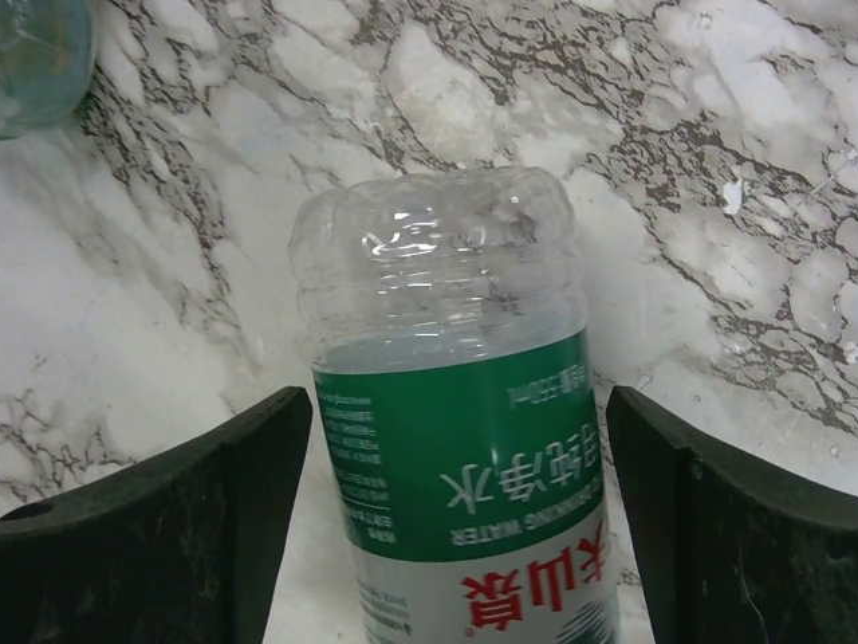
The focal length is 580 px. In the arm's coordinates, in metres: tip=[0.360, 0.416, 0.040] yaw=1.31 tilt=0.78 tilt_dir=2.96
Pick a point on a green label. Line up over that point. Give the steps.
Green label: at (463, 442)
Going straight down, the gripper lands at: (455, 397)
Offset right in the image ~ 0.006 m
Offset up in the image ~ 0.001 m
Image right, in the arm's axes = (cos(yaw), sin(yaw)) = (cos(1.31), sin(1.31)) = (0.258, 0.966)
Image up, in the arm's axes = (-sin(yaw), cos(yaw)) = (-0.966, 0.258)
Move = offset right * image right + offset up * image up = 0.006 * (0.258, 0.966) + 0.001 * (-0.966, 0.258) = (0.001, 0.006) m
Target = tip + move = (0.360, 0.416) + (0.001, 0.006) = (0.361, 0.422) m
Distance to move = sqrt(0.001**2 + 0.006**2) = 0.006 m
Lined up to begin with (within 0.02 m)? 0.006 < 0.02, so yes
